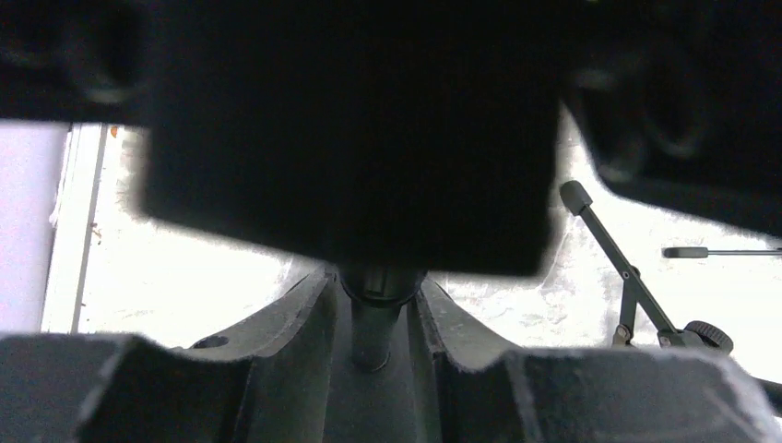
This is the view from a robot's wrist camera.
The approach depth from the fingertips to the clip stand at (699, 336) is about 0.3 inches.
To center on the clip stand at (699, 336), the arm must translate right.
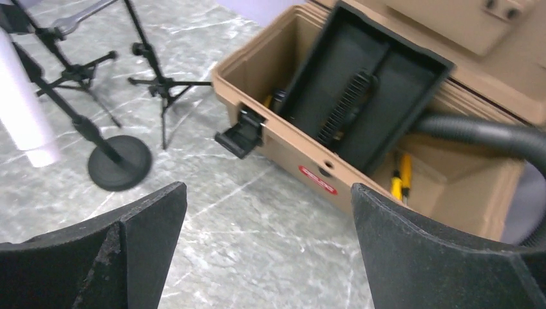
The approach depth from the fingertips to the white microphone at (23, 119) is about 4.2 inches.
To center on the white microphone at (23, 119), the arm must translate left.
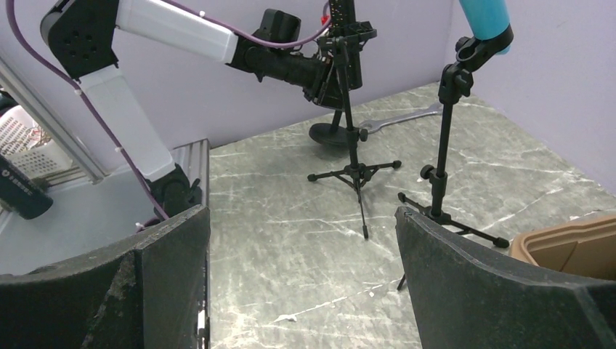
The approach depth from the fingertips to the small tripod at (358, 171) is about 11.8 inches.
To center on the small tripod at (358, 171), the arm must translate right.
